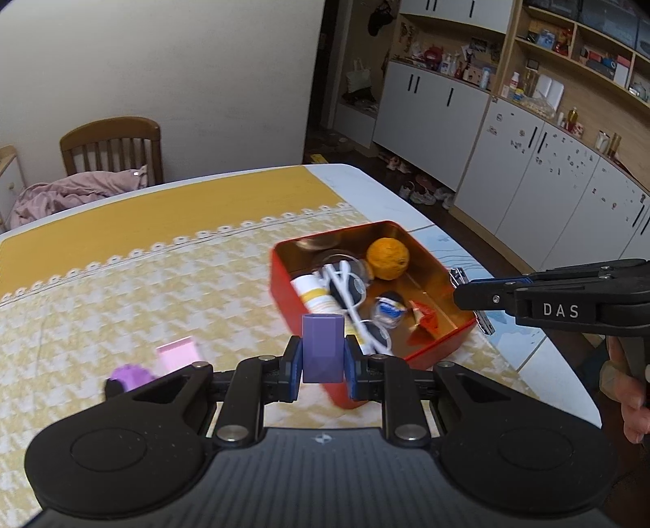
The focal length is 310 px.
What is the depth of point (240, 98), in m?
1.07
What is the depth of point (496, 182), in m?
1.73
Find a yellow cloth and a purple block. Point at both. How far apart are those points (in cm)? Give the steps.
Yellow cloth: pixel (121, 284), depth ≈ 33.2 cm
Purple block: pixel (322, 348), depth ≈ 14.2 cm
Offset in the image plane ≈ 26.0 cm
Depth offset = 33.2 − 14.2 = 19.0 cm
Straight-line distance = √(offset in the image plane² + depth offset²) = √(26.0² + 19.0²) = 32.2 cm
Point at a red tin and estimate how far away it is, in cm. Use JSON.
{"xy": [280, 284], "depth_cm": 32.0}
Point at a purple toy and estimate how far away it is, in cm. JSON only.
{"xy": [130, 376], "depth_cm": 20.7}
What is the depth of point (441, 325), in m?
0.35
